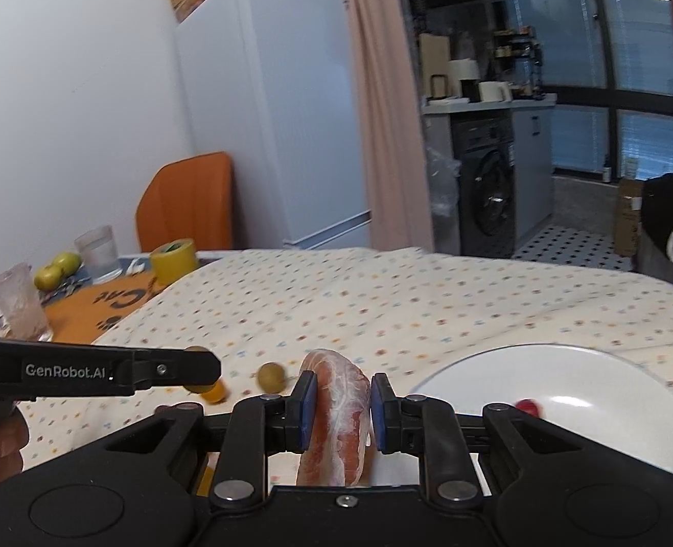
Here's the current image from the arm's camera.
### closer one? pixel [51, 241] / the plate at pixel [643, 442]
plate at pixel [643, 442]

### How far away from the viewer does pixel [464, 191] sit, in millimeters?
1607

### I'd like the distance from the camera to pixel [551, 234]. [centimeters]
227.1

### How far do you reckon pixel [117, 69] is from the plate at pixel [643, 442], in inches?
63.7

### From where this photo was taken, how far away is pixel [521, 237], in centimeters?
213.9

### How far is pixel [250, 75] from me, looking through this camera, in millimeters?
947

